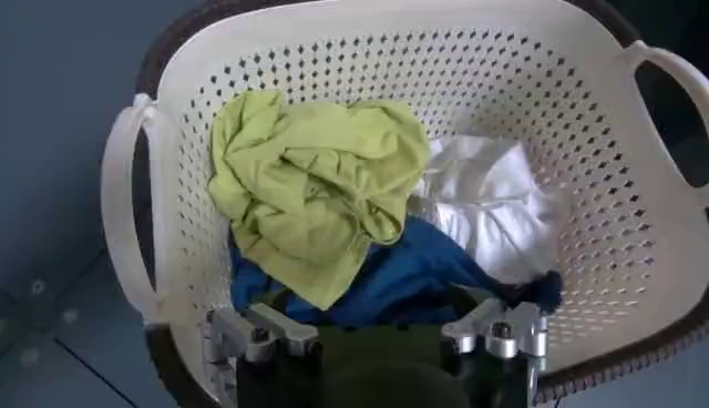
What depth does the camera see the blue cloth near column 397, row 294 at? Use inches.
Answer:
About 12.9 inches
Depth reading at the basket near column 507, row 68? Use inches.
Answer:
About 13.8 inches
Quick one: is the lime-green garment near column 321, row 162 under 14 inches wide? Yes or no?
Answer:
Yes
